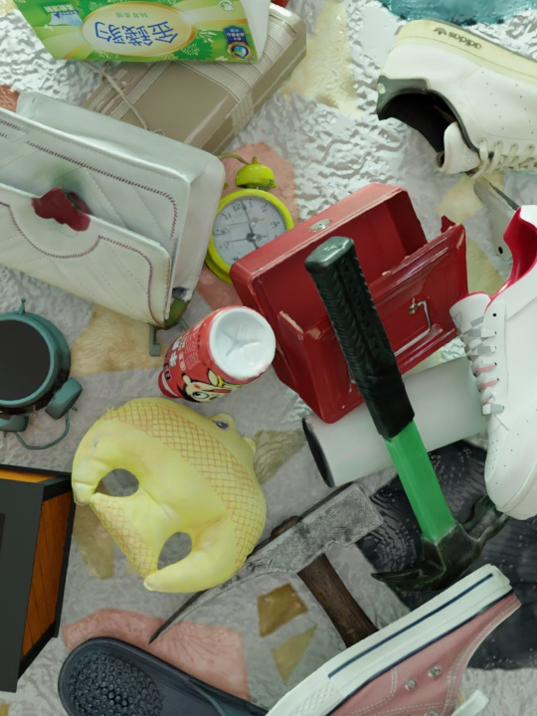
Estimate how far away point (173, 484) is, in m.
0.715
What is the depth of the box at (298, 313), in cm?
73.6
